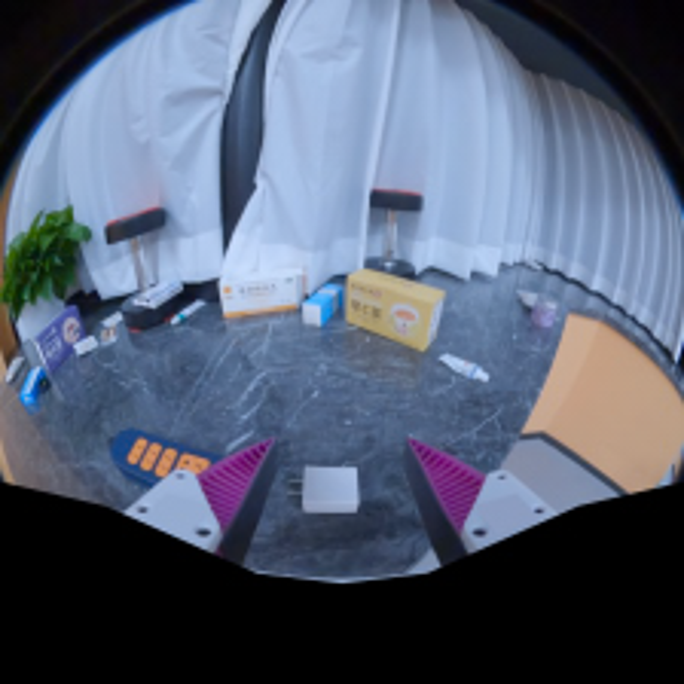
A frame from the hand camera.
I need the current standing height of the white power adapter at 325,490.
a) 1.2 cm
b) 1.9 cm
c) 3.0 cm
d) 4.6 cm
c
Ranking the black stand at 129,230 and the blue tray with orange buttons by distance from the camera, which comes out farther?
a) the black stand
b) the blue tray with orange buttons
a
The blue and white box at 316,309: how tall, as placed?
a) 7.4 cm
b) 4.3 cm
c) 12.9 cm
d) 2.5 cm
b
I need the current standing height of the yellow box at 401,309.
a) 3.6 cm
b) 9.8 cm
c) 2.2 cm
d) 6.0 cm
b
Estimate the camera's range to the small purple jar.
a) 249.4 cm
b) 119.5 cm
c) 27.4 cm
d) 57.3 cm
d
